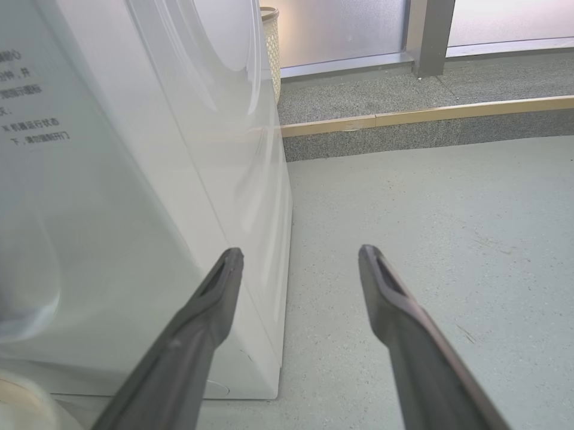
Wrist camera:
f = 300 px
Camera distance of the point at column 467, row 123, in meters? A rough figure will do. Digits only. 0.81
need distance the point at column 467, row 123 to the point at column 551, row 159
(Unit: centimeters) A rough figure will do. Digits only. 24
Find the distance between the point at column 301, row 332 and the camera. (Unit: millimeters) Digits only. 513
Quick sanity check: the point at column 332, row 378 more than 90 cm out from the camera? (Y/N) N.
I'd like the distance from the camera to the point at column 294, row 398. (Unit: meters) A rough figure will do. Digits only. 0.44
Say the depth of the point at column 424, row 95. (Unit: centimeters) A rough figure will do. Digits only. 87
